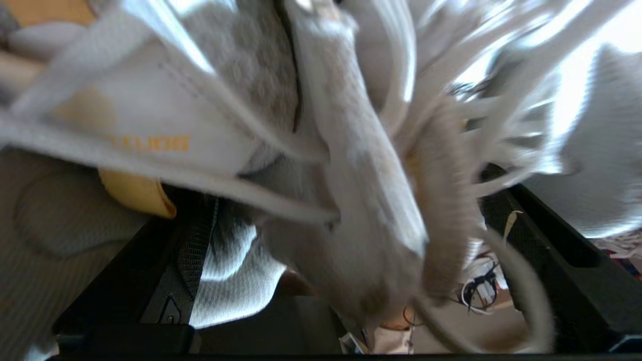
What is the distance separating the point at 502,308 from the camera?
3.489ft

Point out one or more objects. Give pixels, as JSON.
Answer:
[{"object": "shoes", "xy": [351, 150]}]

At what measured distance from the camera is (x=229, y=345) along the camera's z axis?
38.7 centimetres
